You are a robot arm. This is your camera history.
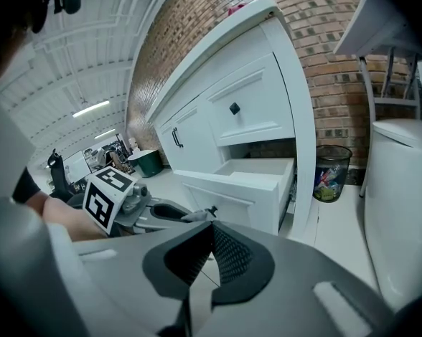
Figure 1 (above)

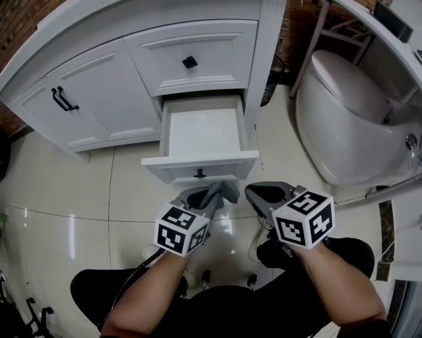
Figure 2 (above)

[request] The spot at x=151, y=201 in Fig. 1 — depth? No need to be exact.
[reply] 8 in
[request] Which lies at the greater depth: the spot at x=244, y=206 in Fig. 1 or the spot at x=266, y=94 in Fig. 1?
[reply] the spot at x=266, y=94 in Fig. 1
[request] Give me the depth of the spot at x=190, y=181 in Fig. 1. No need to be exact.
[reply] 10 in
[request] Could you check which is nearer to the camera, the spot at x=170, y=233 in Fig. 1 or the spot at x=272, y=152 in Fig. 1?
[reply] the spot at x=170, y=233 in Fig. 1
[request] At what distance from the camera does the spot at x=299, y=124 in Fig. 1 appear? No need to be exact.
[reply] 8 in
